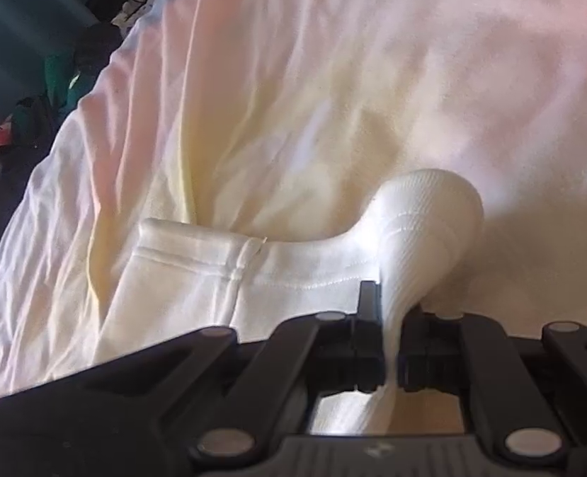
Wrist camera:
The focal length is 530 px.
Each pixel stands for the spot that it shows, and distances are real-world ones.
Prompt: How distant is point (50, 42) from point (54, 52)? Tell me briefly.
Response: Best guess: 3.4 cm.

Prompt: What's the depth to point (54, 52)? Tell me briefly.
Response: Approximately 142.0 cm.

Prompt: Am I right that point (8, 98) is closer to the camera than point (518, 1), or not?
Response: No.

Prompt: Judging by depth only, is point (454, 191) nearer to the viewer than point (506, 30)?
Response: Yes.

